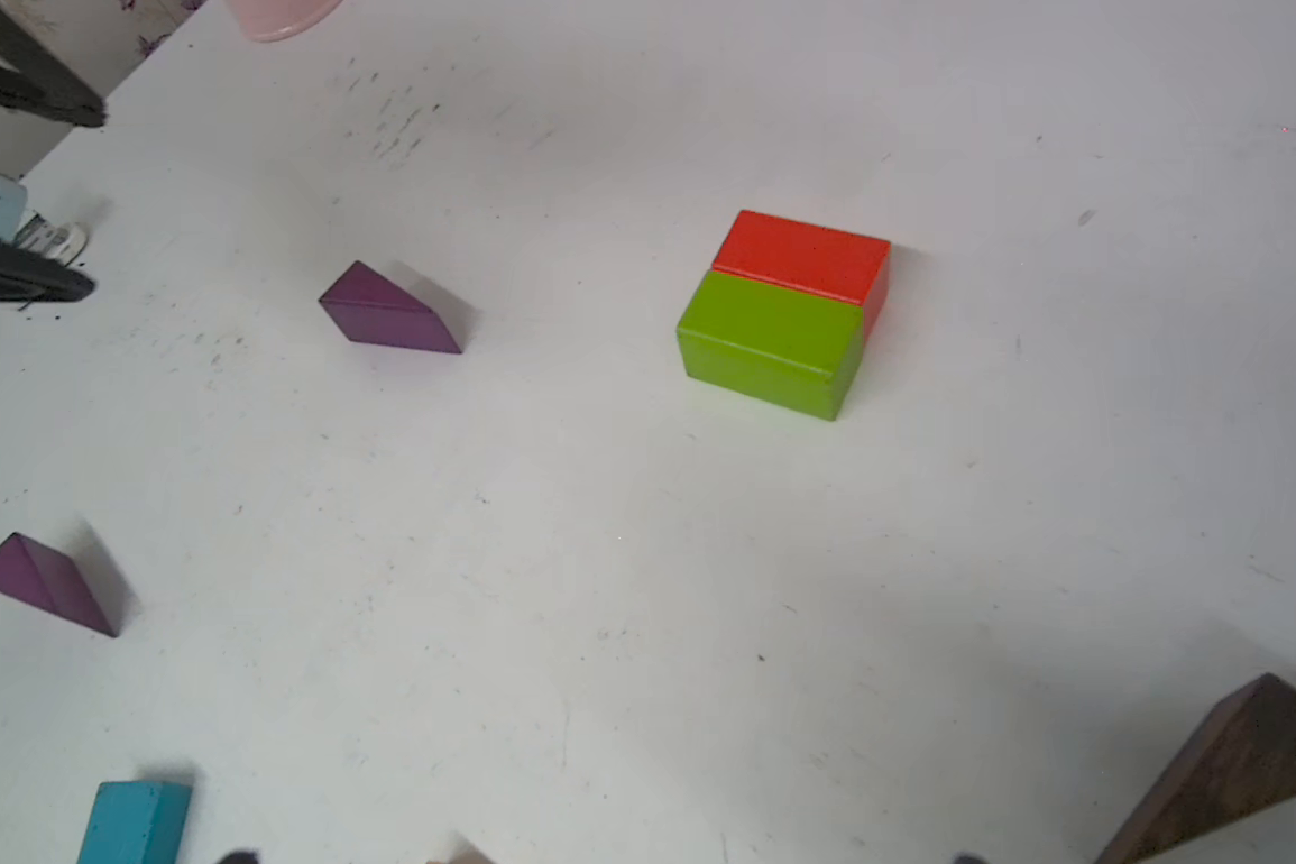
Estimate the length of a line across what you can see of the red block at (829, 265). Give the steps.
Actual size ≈ 6.1 cm
Endpoints: (732, 228), (886, 288)
Size in pixels = √((886 - 732)² + (288 - 228)²) = 165 px
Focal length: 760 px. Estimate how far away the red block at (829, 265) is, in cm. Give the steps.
Distance from the camera = focal length × actual size / size in pixels = 760 × 6.1 / 165 = 28.1 cm
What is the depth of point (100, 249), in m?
0.463
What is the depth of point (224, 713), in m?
0.293
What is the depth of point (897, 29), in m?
0.364
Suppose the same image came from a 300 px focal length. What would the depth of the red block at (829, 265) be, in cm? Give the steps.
Distance from the camera = focal length × actual size / size in pixels = 300 × 6.1 / 165 = 11.1 cm
